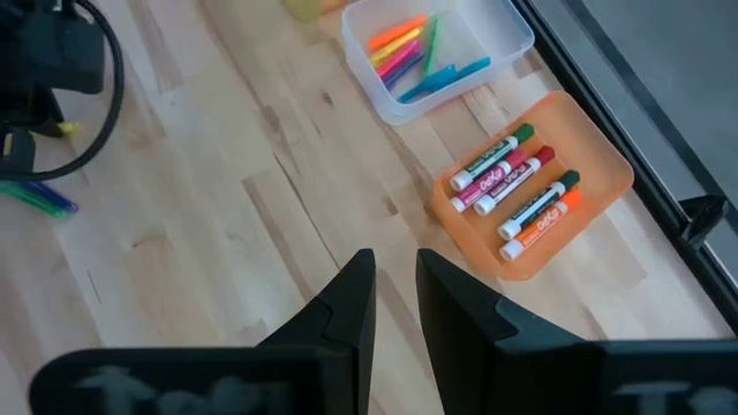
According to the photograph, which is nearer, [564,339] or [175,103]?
[564,339]

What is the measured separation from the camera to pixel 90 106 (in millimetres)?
393

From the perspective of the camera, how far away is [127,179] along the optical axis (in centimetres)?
38.1

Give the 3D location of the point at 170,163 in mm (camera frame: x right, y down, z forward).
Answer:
(-205, -44, 390)

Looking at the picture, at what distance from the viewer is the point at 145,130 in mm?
395

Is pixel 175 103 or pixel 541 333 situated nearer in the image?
pixel 541 333

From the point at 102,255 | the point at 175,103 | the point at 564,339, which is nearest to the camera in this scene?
the point at 564,339

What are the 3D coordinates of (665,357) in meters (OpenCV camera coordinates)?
(0.029, 0.015, 0.036)

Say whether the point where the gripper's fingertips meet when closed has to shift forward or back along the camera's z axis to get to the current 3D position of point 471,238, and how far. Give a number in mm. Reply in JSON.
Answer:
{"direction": "forward", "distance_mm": 251}

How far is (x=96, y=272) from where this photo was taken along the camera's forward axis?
35.7cm

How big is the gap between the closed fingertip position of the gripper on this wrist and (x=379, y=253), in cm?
29.0

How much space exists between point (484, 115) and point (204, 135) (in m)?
0.32

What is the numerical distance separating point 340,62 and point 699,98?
6.152 ft

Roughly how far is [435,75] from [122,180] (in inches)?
14.20

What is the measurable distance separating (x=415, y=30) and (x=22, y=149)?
0.41 metres

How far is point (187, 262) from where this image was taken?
370 millimetres

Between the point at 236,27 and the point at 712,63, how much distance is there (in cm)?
210.7

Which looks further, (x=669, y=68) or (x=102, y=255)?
(x=669, y=68)

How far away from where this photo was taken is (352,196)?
16.05 inches

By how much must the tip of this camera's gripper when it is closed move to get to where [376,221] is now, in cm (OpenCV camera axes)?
(-0.1, 0.0, 29.6)

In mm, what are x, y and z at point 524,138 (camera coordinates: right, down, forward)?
(181, -76, 434)

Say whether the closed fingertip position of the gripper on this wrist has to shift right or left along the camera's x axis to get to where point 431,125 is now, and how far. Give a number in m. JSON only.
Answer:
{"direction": "right", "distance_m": 0.065}

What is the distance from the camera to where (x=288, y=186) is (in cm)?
40.1

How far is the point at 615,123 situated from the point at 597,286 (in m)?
0.19

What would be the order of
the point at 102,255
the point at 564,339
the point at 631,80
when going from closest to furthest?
the point at 564,339 → the point at 102,255 → the point at 631,80

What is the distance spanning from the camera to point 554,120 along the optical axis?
427mm

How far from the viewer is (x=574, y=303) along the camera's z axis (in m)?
0.41
